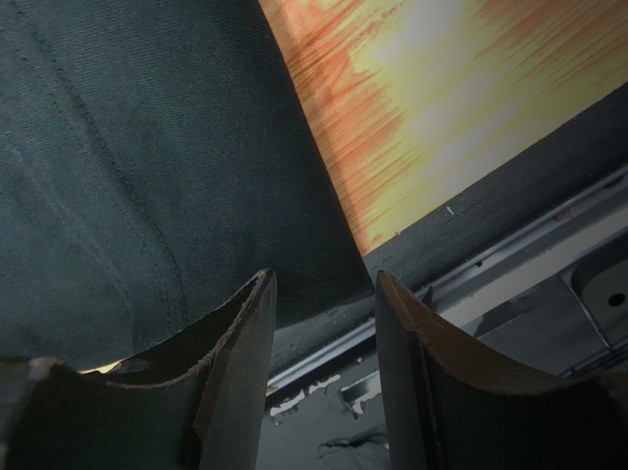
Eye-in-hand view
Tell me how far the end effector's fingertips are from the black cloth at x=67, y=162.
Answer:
about 9.0 cm
